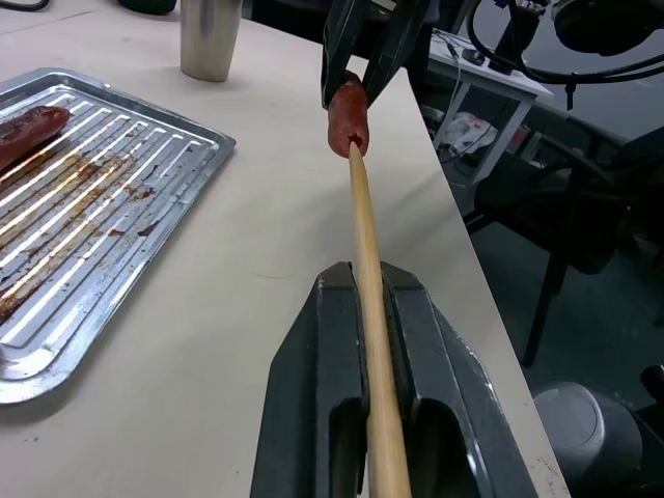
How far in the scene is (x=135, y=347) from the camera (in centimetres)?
16.6

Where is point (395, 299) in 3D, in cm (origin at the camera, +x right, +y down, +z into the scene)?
(1.2, 0.9, 7.4)

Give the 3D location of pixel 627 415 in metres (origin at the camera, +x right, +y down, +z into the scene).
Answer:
(0.257, 0.142, 0.345)

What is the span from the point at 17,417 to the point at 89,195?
132 mm

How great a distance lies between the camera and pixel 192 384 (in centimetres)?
16.1

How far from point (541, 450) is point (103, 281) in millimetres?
219

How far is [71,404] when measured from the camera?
0.467 feet

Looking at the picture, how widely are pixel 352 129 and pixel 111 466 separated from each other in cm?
14.6

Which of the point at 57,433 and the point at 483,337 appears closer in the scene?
the point at 57,433

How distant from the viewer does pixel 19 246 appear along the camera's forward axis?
0.616 feet

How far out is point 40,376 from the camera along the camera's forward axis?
14.3 centimetres

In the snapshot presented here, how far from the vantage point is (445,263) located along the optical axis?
0.289 metres

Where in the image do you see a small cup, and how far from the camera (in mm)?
(212,38), 393 mm

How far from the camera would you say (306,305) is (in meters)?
0.075

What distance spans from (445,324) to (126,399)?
131 mm

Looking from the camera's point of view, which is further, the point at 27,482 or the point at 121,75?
the point at 121,75

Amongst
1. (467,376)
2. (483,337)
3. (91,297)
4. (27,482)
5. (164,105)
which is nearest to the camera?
(467,376)

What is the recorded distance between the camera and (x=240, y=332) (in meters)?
0.187
